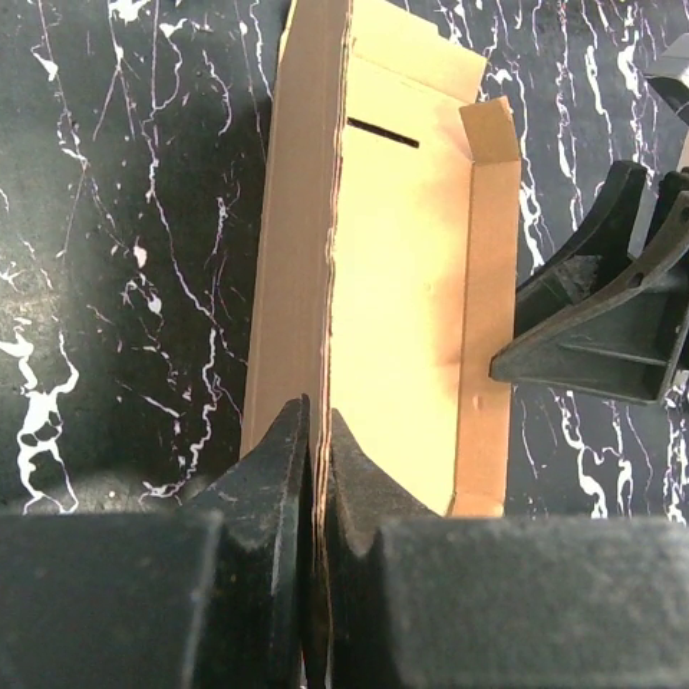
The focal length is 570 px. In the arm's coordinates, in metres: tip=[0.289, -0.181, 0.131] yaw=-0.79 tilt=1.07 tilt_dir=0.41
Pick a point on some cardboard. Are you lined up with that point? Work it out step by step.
Cardboard: pixel (383, 315)
Spot straight below the gripper: (170, 409)
Error right in the image ≈ 0.109 m
Error up in the image ≈ 0.049 m
Image right, in the arm's axes = (cos(yaw), sin(yaw)) = (cos(-0.79), sin(-0.79)) = (0.704, -0.710)
Image up, in the arm's axes = (-sin(yaw), cos(yaw)) = (0.710, 0.704)
Move = error right × image right + error up × image up = 0.109 × (0.704, -0.710) + 0.049 × (0.710, 0.704) = (0.112, -0.043) m
Target = tip + move = (0.289, -0.181) + (0.112, -0.043) = (0.401, -0.224) m
Distance to move = √(0.112² + (-0.043)²) = 0.120 m
Lined up (within 0.02 m)? 0.120 ≥ 0.02, so no
